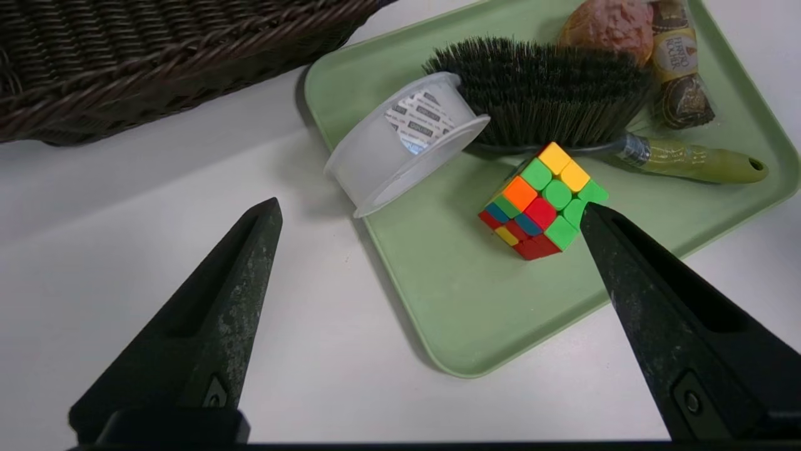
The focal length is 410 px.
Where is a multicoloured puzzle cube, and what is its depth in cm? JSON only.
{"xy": [532, 213], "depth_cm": 26.3}
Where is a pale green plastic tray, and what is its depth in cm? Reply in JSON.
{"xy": [490, 302], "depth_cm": 30.5}
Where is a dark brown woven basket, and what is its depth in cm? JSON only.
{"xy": [107, 83], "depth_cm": 20.0}
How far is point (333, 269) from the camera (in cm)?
29.6
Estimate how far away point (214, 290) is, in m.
0.087
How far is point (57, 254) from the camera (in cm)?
27.4
